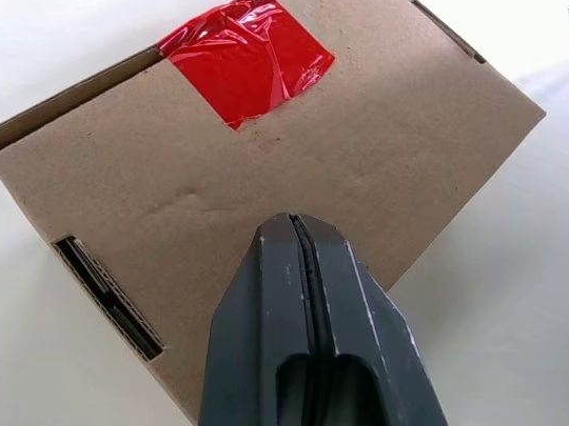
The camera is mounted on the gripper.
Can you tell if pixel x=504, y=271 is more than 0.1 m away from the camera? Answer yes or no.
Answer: Yes
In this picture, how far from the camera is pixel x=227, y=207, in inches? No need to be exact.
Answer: Approximately 4 in
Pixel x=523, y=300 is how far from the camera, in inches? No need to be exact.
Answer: Approximately 6 in
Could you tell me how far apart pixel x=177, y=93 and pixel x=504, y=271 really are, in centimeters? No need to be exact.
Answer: Approximately 14 cm
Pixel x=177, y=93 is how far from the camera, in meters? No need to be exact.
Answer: Approximately 0.11 m
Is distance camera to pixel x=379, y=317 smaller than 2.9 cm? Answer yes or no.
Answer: No
